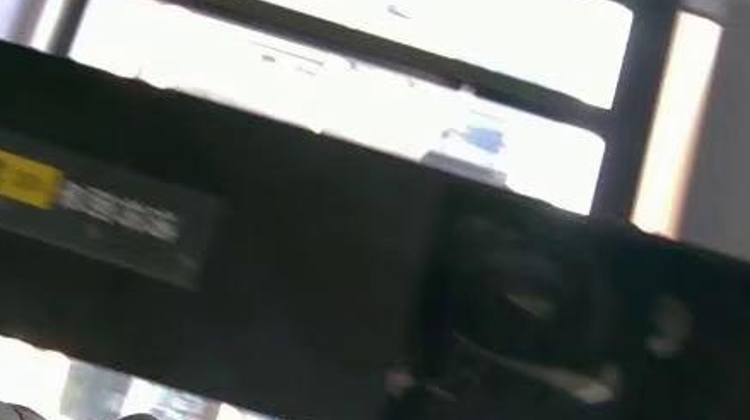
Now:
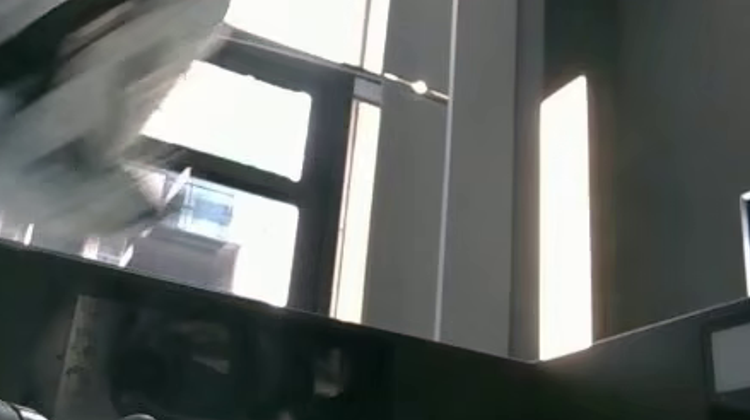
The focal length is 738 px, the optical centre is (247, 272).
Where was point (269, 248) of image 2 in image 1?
[559, 181]
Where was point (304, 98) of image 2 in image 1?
[623, 11]
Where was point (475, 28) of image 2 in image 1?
out of view
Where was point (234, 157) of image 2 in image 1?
[520, 75]
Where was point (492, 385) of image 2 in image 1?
out of view
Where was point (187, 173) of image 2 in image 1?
[464, 90]
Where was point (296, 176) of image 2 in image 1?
[605, 102]
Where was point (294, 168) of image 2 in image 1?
[599, 92]
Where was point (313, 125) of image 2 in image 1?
[631, 43]
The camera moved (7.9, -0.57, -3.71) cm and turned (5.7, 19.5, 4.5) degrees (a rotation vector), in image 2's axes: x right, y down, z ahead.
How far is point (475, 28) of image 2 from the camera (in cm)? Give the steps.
Match in image 1: out of view, so can't triangulate
Depth by eye ~ 369.0 cm
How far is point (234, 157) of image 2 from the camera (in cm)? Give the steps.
Match in image 1: (520, 75)
Lens distortion: small
With the camera's turn undone = (520, 75) rotated by (-5.7, -19.5, -4.5) degrees = (243, 152)
Disparity in x = 243 - 234 = 9 px, too small to triangulate
Depth by eye ~ 322.3 cm
